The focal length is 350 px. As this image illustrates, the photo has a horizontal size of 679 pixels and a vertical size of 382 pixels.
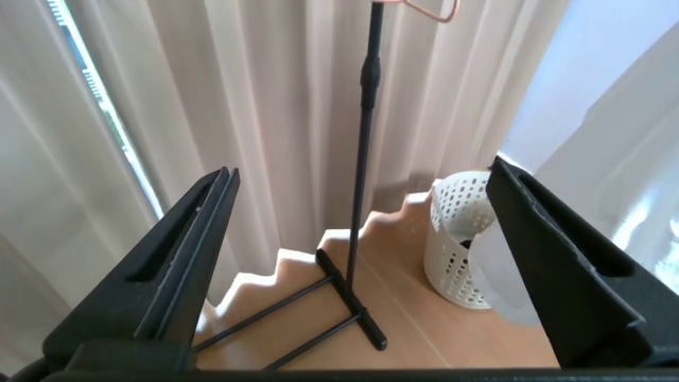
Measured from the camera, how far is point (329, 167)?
3.726 ft

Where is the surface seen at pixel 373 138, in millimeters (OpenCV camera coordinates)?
(117, -164, 1084)

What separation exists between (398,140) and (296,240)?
49.9 cm

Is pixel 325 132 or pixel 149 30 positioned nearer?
pixel 149 30

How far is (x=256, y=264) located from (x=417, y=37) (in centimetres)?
84.7

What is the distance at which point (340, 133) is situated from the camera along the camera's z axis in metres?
1.044

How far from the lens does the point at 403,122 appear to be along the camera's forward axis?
1.123 m

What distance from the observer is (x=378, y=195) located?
136.3 centimetres

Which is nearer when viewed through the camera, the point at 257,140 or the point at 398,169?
the point at 257,140

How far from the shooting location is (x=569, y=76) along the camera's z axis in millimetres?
1257

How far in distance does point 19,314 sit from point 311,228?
0.766m

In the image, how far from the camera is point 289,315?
1.148 m

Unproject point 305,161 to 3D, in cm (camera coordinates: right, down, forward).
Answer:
(-8.7, -8.2, 96.9)

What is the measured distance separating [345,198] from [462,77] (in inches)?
22.21

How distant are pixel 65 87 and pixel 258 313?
84.2 cm

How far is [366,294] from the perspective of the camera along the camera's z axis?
121.7 cm

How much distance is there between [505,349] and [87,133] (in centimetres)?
124.7

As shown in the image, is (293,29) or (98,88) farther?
(293,29)

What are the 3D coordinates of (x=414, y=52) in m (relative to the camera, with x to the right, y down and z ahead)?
(0.215, -0.383, 0.955)

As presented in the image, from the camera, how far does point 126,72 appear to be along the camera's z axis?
22.58 inches

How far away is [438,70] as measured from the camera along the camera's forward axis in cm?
104.0

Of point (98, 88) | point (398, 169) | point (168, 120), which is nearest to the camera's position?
point (98, 88)

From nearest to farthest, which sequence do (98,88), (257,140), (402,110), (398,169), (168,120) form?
(98,88) < (168,120) < (257,140) < (402,110) < (398,169)
